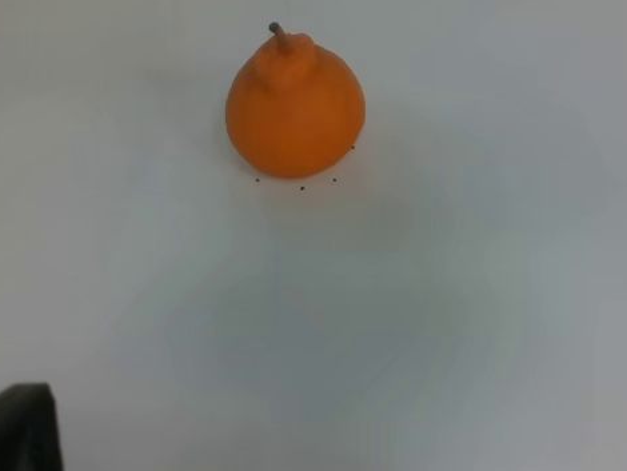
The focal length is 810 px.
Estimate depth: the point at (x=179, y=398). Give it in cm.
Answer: ~40.6 centimetres.
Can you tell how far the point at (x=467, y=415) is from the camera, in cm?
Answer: ~39.6 centimetres.
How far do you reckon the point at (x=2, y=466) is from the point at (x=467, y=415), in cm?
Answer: ~32.3 centimetres.
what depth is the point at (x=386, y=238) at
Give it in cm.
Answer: ~46.7 centimetres.
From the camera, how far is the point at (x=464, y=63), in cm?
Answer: ~56.2 centimetres.
